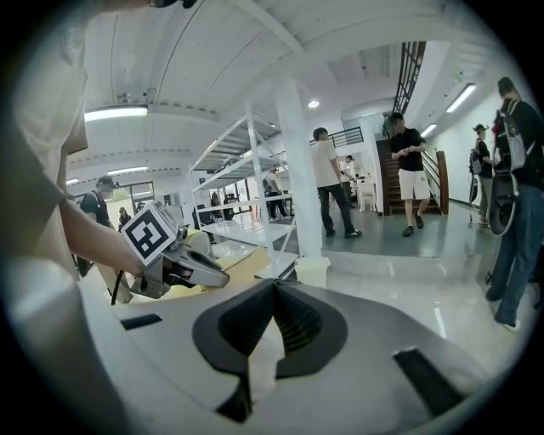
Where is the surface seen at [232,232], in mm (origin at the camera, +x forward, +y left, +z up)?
(1817, 589, -289)

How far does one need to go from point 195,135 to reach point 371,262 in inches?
166.93

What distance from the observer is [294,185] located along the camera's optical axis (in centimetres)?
143.5

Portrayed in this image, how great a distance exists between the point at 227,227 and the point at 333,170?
6.492 ft

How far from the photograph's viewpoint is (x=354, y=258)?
1.284 metres

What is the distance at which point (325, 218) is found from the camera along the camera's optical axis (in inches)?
78.81

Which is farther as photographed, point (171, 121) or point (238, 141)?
point (171, 121)

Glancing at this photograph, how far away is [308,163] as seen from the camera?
54.41 inches

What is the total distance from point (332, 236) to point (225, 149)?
2.131m

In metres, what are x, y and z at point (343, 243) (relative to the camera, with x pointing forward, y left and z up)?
(1.585, -0.963, -0.418)

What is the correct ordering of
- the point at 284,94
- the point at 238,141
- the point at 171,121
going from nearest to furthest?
the point at 284,94 < the point at 238,141 < the point at 171,121

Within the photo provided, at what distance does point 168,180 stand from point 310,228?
17.510 ft

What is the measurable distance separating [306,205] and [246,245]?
1573 mm

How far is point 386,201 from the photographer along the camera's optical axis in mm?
2268

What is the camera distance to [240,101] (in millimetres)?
1753

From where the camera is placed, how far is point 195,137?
9.044 ft

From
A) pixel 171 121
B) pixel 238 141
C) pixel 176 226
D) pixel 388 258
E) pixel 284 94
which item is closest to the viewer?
pixel 176 226

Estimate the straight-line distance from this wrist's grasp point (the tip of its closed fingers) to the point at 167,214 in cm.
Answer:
19.6

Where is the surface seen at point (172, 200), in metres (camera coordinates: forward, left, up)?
(4.195, 3.834, 0.483)

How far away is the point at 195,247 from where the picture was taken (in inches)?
49.74

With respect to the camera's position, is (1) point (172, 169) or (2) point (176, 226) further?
(1) point (172, 169)

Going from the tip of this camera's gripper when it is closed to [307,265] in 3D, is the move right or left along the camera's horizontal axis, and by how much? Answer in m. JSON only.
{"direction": "right", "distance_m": 0.319}

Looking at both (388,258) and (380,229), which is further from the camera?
(380,229)

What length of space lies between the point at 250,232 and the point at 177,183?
14.941 ft

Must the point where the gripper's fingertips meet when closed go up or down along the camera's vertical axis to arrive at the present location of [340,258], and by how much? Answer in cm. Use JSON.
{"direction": "down", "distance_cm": 50.5}

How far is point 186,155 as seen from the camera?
11.171ft

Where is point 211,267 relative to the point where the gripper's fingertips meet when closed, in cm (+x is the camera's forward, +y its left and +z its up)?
(10.8, 10.8, -4.9)
